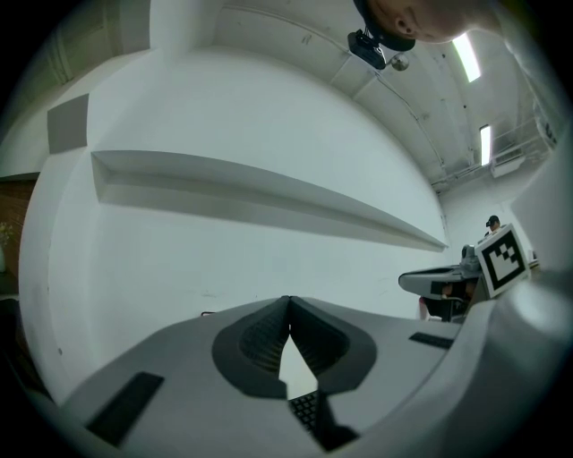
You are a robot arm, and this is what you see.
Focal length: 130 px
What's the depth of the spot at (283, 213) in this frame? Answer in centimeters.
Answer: 58.6
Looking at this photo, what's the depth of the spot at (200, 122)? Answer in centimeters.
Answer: 35.5
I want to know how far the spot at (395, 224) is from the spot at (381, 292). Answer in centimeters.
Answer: 52.1
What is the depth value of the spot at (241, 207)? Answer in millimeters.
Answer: 516
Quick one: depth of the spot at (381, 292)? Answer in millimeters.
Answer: 760
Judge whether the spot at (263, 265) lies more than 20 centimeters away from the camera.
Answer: yes
